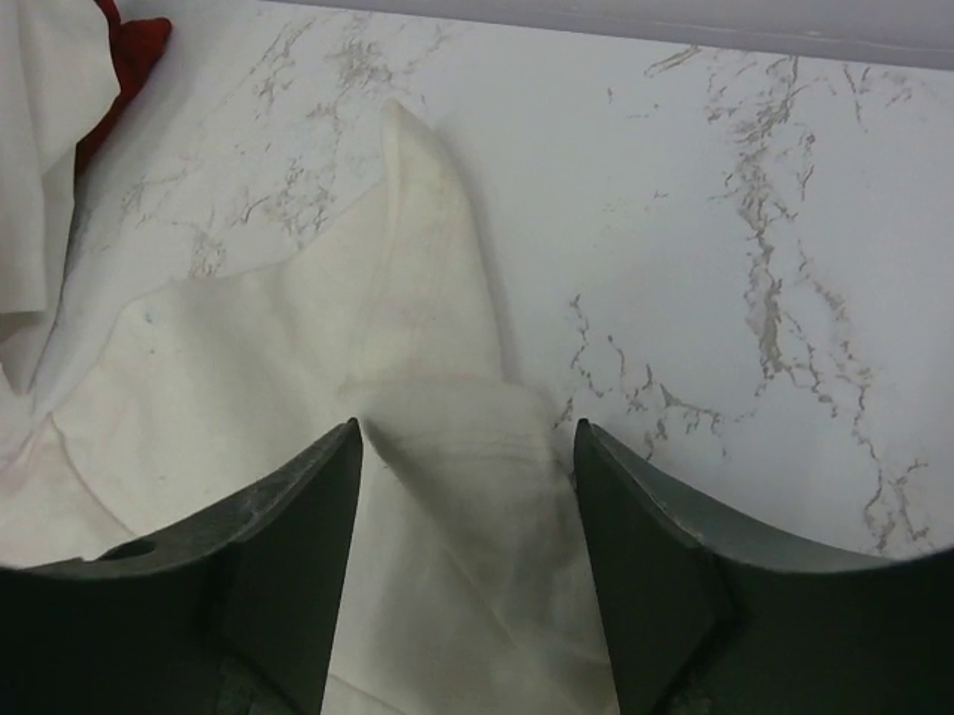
Query: How big is the sideways gap from the hand to the cloth at (219, 376), and which way?
Result: 8 cm to the left
Query: Question for the scene: gripper goes 8 cm ahead in its facing direction — is the cloth at (219, 376) still beyond it? (Y/N)
Result: N
